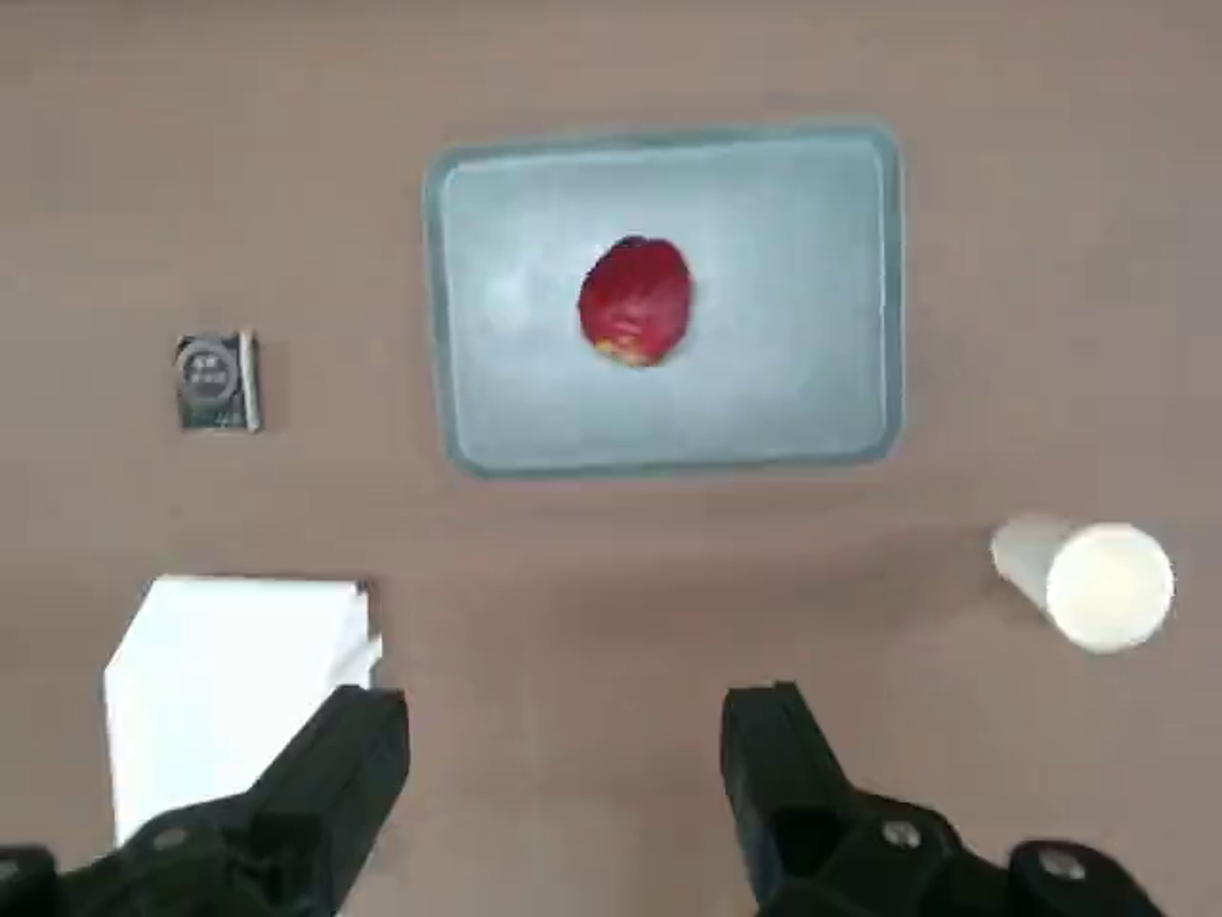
How wide should I open the fingers to get around the red apple? Tell me briefly.
Answer:
For the red apple, the width is 77 mm.
How long is the gray tray from one end to the other? Tell me briefly.
Answer:
The estimated length of the gray tray is 352 mm.
What distance is the gray tray from the camera at? Tell me briefly.
Answer:
Along the camera's viewing axis, the gray tray is 543 mm out.
Looking at the gray tray, how wide is it? Tell me briefly.
Answer:
Edge to edge, the gray tray spans 248 mm.
Camera distance of the red apple? Tell me briefly.
Answer:
The red apple sits 499 mm from the camera.
